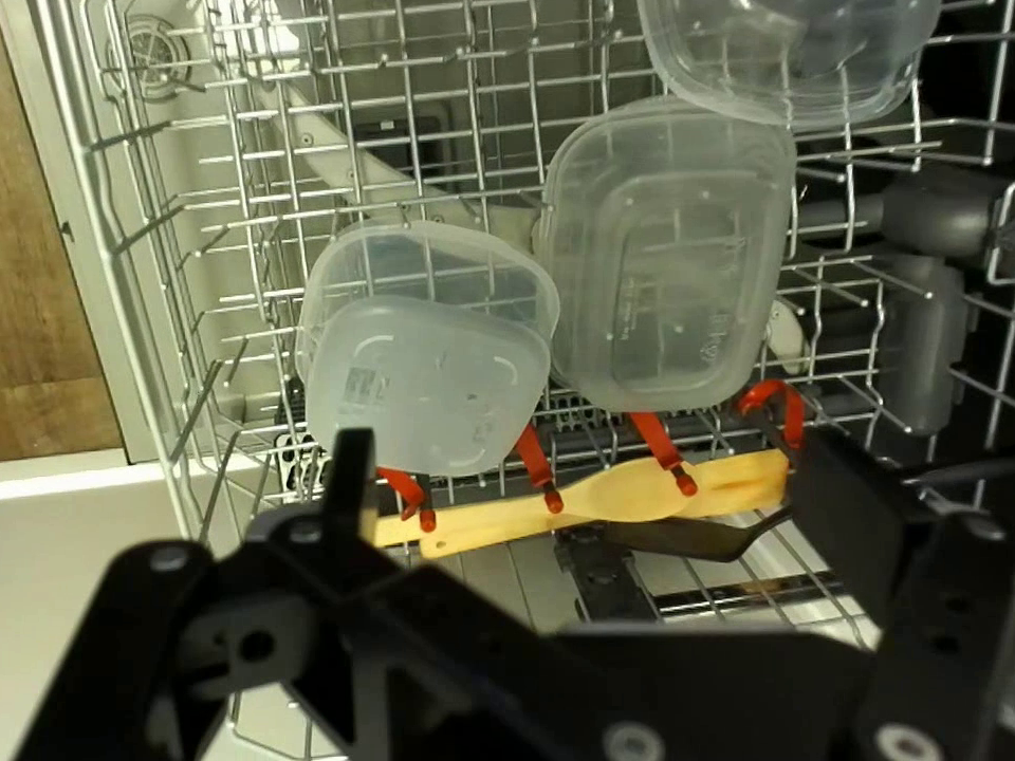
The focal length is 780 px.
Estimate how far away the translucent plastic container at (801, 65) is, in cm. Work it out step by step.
True size ≈ 15.0 cm
Edge pixels: (653, 64), (916, 64)
Apparent size = 916 - 653 = 263 px
Distance = focal length · true size / apparent size = 780 · 15.0 / 263 = 44.5 cm
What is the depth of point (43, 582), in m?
0.860
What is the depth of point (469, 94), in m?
0.489
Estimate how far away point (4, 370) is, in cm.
105.5
